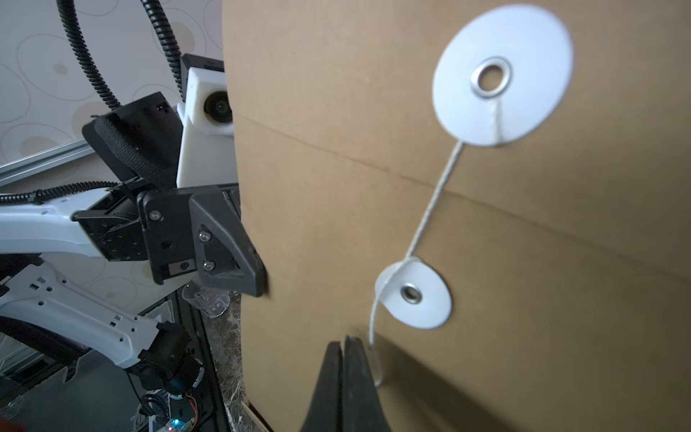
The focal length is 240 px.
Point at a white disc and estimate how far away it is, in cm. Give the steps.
Location: (519, 35)
Edge pixels: (459, 31), (546, 118)
Apparent size = sqrt((546 - 459)^2 + (118 - 31)^2) = 123 px
Real size ≈ 2.6 cm
Depth = focal length * real size / apparent size = 240 * 2.6 / 123 = 5.1 cm
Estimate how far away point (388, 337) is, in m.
0.10
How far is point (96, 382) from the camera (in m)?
0.56
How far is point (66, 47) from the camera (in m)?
0.46
